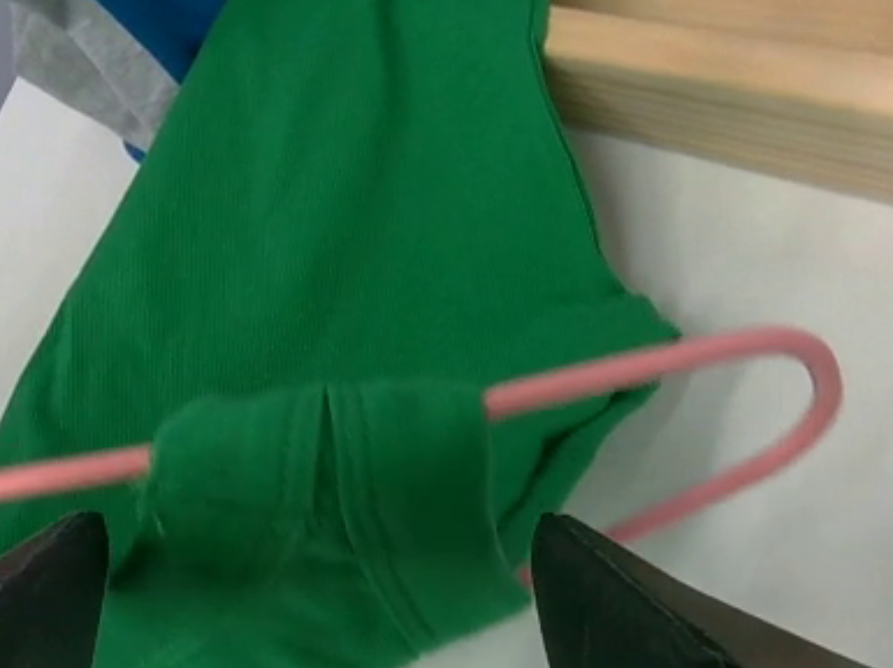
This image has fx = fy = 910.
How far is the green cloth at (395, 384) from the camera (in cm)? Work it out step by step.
Actual span ≈ 17.5 cm
Edge pixels: (122, 208), (564, 494)
Apparent span = √((564 − 122)² + (494 − 208)²) = 526 px
Distance = focal length × actual span / apparent span = 910 × 17.5 / 526 = 30.3 cm
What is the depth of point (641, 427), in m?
0.292
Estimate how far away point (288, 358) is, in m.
0.291
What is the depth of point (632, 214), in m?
0.315
